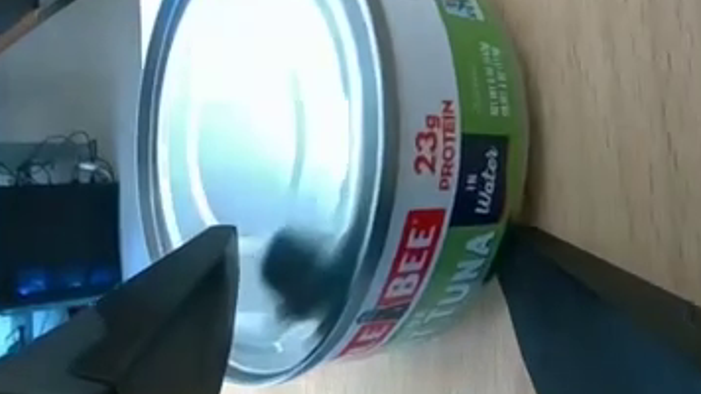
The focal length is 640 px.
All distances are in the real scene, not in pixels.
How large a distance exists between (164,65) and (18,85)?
411.9 cm

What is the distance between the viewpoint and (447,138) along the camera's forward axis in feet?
0.296

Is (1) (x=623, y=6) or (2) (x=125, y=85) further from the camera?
(2) (x=125, y=85)

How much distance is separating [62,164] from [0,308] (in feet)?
2.203

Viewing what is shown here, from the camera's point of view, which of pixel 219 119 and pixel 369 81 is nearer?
pixel 369 81

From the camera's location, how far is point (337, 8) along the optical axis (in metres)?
0.089

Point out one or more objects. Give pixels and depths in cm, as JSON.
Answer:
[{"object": "green-labelled tuna tin", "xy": [337, 119], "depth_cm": 9.0}]

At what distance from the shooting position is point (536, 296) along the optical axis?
0.096 m

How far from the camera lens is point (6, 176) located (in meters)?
2.719

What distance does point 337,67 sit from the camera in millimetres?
90

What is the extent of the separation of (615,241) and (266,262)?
0.054 meters

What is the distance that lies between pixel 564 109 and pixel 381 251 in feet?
0.130

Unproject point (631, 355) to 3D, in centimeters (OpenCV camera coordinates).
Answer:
(3.1, 1.8, 7.4)

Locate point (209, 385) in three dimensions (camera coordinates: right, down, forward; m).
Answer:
(-0.019, 0.025, 0.088)

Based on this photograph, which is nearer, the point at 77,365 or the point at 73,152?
the point at 77,365

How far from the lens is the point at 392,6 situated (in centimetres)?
8.8

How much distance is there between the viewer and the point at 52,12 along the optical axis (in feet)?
10.696

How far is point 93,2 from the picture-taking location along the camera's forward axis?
282.6 centimetres
